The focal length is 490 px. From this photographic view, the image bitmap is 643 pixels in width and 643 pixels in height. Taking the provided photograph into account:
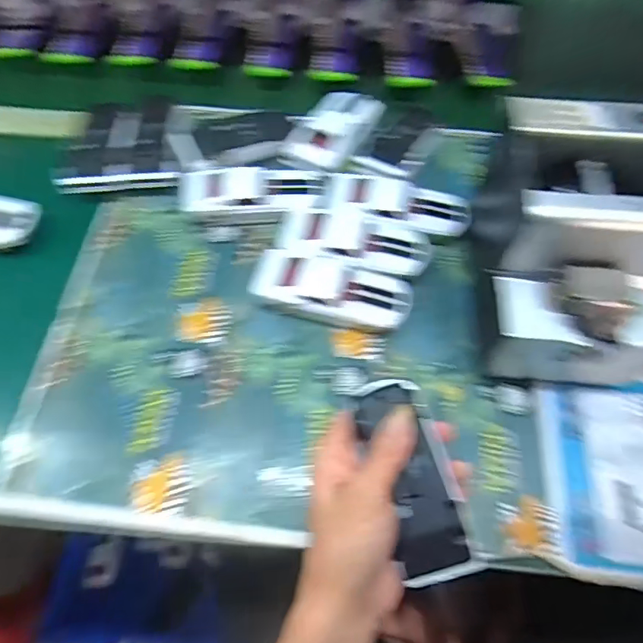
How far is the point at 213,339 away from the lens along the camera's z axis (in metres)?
0.439

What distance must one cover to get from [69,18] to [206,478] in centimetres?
59.6

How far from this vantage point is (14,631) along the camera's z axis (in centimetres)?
88.9

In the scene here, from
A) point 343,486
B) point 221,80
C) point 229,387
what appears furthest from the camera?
point 221,80

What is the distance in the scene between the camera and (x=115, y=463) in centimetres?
38.5

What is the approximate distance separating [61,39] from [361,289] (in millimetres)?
501

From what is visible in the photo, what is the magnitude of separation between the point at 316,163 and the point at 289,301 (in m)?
0.169

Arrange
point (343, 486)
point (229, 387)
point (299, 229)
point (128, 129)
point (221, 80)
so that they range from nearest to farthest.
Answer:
point (343, 486) → point (229, 387) → point (299, 229) → point (128, 129) → point (221, 80)

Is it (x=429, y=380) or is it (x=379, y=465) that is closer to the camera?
(x=379, y=465)

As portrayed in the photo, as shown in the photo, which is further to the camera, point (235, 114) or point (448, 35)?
point (448, 35)

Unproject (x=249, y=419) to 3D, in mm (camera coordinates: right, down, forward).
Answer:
(-59, 80, 403)

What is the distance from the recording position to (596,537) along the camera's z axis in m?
0.364

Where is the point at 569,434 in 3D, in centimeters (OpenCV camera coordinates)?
(20.5, 9.3, 40.4)

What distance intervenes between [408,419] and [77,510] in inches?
10.10

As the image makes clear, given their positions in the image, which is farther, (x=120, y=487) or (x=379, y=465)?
(x=120, y=487)

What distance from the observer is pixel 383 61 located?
595mm

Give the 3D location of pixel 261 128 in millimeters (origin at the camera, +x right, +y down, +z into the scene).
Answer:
(-64, -207, 524)

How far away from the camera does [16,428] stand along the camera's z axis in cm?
39.8

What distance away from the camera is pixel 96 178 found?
1.561ft

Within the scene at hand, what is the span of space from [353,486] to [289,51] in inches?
20.93

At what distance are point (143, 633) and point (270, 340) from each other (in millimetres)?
810

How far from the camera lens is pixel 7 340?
0.533 metres

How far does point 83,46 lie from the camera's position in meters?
0.593
